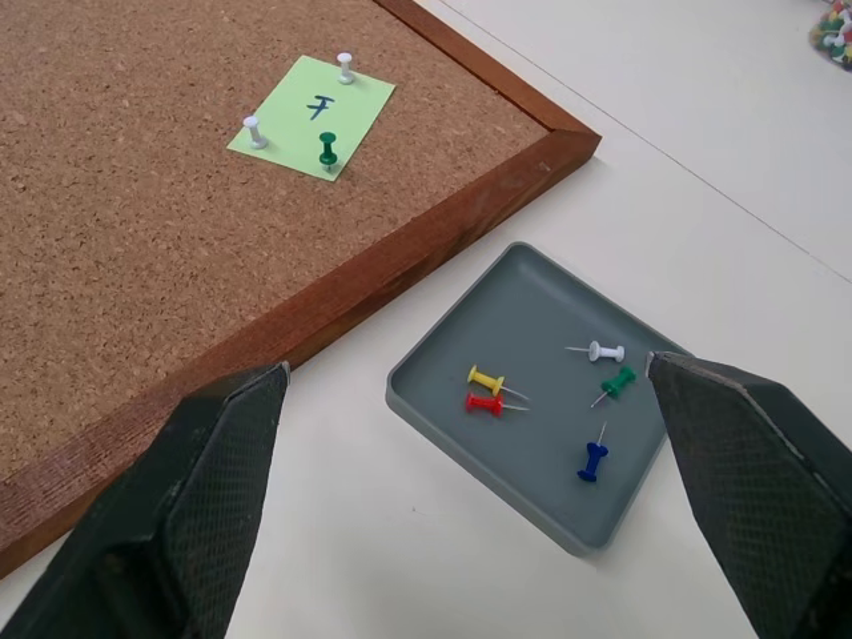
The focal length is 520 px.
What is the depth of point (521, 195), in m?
0.24
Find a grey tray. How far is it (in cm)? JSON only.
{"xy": [527, 309], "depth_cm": 21.6}
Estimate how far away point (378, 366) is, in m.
0.20
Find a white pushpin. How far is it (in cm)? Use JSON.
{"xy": [595, 352], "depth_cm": 20.9}
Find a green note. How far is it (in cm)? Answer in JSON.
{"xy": [294, 113], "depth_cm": 24.2}
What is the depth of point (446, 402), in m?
0.19
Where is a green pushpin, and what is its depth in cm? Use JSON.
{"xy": [610, 386], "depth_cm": 20.3}
